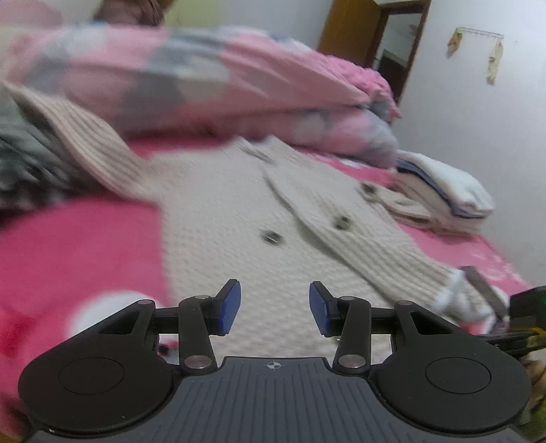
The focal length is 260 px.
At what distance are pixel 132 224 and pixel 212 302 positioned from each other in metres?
0.272

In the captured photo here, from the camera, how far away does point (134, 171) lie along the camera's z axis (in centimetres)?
34.7

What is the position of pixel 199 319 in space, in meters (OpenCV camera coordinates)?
(-0.026, 0.034, 0.084)

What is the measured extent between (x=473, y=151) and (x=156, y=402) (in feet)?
6.036

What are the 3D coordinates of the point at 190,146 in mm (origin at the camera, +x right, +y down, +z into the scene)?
(-203, -187, 606)

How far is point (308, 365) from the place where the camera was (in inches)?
2.40

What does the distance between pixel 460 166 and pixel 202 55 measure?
5.366ft

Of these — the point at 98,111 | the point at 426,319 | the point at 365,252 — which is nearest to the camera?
the point at 426,319

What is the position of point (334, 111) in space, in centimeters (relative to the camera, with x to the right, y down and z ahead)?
(20.5, -37.0, 80.3)

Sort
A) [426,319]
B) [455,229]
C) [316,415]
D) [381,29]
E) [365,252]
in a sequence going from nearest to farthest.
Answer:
[316,415], [426,319], [365,252], [455,229], [381,29]

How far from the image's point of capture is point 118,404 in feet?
0.131

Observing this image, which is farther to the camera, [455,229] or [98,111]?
[455,229]

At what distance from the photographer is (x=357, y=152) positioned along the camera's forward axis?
901 millimetres

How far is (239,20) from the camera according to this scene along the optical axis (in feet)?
6.093

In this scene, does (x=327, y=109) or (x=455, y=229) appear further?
(x=327, y=109)

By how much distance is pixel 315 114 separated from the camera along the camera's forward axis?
770 mm

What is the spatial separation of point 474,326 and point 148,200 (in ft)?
1.861

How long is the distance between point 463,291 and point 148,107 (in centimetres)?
69.4

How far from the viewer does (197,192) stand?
40.8cm

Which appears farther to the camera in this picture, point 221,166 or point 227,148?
point 227,148

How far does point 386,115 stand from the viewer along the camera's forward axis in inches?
40.14

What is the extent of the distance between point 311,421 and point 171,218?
1.068ft

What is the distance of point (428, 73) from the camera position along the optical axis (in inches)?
61.05
